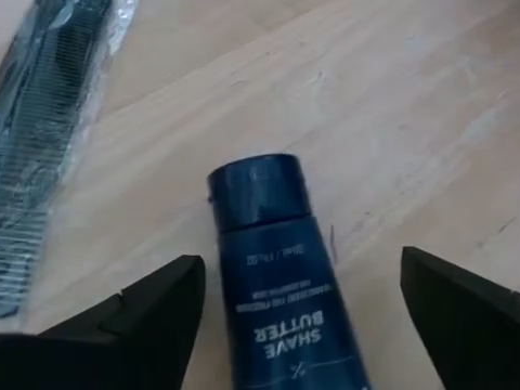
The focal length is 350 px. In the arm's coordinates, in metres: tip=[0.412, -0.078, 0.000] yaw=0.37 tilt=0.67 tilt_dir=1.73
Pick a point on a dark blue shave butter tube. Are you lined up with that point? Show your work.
Dark blue shave butter tube: at (271, 270)
Spot straight below the gripper: (300, 260)
Error right in the picture ≈ -0.013 m
Error up in the picture ≈ -0.005 m
Picture right, in the arm's axes = (cos(yaw), sin(yaw)) = (cos(0.37), sin(0.37)) = (0.932, 0.362)
Picture up, in the arm's axes = (-sin(yaw), cos(yaw)) = (-0.362, 0.932)
Move = error right * picture right + error up * picture up = -0.013 * (0.932, 0.362) + (-0.005) * (-0.362, 0.932) = (-0.010, -0.009) m
New position = tip + move = (0.412, -0.078) + (-0.010, -0.009) = (0.402, -0.087) m
Length of the move = sqrt((-0.010)^2 + (-0.009)^2) = 0.013 m
Lined up (within 0.02 m)? 0.013 < 0.02, so yes
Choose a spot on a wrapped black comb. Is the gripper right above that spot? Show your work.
Wrapped black comb: at (12, 163)
Spot straight below the gripper: (300, 260)
Error right in the picture ≈ -0.094 m
Error up in the picture ≈ 0.031 m
Picture right, in the arm's axes = (cos(yaw), sin(yaw)) = (cos(0.37), sin(0.37)) = (0.932, 0.362)
Picture up, in the arm's axes = (-sin(yaw), cos(yaw)) = (-0.362, 0.932)
Move = error right * picture right + error up * picture up = -0.094 * (0.932, 0.362) + 0.031 * (-0.362, 0.932) = (-0.099, -0.005) m
New position = tip + move = (0.412, -0.078) + (-0.099, -0.005) = (0.313, -0.083) m
Length of the move = sqrt((-0.099)^2 + (-0.005)^2) = 0.099 m
Lined up (within 0.02 m)? 0.099 >= 0.02, so no
